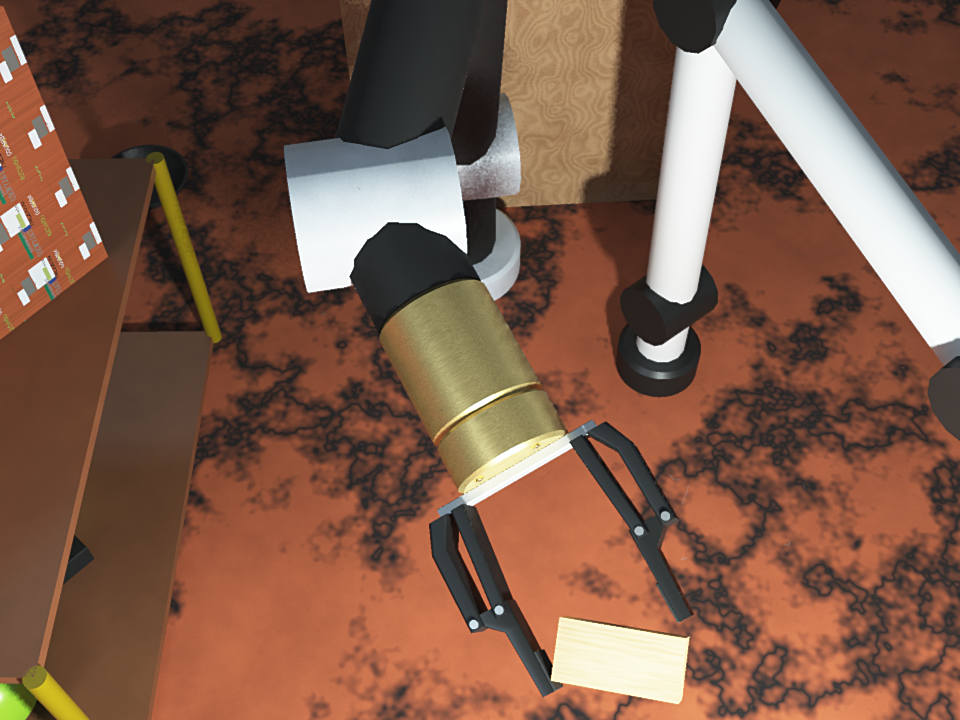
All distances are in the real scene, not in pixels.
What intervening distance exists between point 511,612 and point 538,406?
0.106 m

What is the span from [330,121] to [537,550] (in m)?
0.532

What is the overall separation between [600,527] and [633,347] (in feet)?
0.523

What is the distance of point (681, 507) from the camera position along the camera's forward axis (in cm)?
90.3

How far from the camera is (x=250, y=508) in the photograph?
35.69 inches

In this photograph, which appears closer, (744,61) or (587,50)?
(744,61)

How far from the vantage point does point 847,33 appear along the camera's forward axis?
124.8 centimetres

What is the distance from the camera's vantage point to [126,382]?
3.181 ft

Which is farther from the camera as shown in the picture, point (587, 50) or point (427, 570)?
point (587, 50)

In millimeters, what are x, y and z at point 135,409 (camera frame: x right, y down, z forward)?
(-291, 42, 953)

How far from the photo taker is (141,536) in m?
0.883

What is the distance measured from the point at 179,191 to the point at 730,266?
53.1cm

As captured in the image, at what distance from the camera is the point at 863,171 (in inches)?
24.47

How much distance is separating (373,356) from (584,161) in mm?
272

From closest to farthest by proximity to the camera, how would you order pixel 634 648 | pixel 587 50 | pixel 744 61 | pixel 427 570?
pixel 634 648
pixel 744 61
pixel 427 570
pixel 587 50

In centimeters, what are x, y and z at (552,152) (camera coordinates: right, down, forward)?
(6.7, -19.2, 104.4)

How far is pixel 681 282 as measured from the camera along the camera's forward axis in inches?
33.97

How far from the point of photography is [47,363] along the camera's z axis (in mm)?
722

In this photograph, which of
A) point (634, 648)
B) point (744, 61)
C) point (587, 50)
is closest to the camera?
point (634, 648)

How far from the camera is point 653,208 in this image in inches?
43.14

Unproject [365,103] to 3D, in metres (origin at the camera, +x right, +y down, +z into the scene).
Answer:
(-0.063, -0.142, 0.622)

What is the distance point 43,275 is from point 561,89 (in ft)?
1.545
